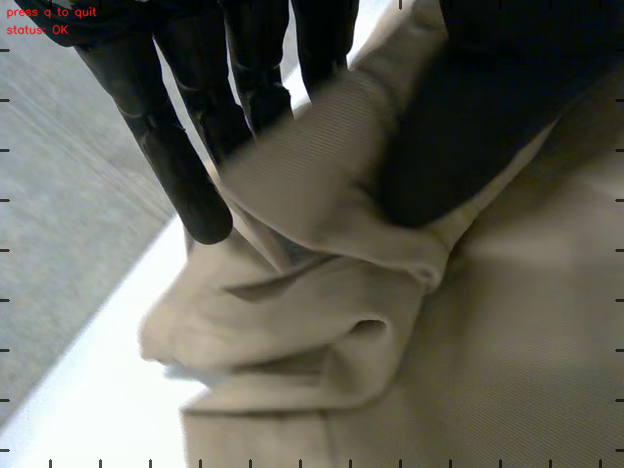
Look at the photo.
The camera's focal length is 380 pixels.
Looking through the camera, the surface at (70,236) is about 20 inches away.
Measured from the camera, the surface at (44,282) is 19 inches away.
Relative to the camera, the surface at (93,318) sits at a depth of 20 inches.
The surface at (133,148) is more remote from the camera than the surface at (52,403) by 6 inches.
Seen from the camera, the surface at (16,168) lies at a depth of 19 inches.
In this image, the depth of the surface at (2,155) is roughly 19 inches.
